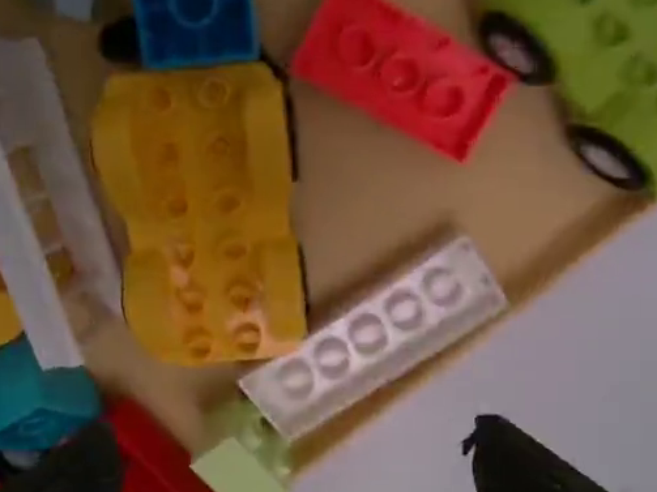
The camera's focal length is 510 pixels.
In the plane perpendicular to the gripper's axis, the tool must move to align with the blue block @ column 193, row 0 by 2.8 centimetres left and 7.6 centimetres up.
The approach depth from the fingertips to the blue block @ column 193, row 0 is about 8.5 centimetres.
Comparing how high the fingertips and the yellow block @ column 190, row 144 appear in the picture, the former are lower.
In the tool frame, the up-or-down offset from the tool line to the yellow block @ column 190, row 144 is 3.7 centimetres up.
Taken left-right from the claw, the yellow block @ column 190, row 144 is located 3.2 centimetres left.
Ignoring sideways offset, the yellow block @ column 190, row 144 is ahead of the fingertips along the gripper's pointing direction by 8.0 centimetres.
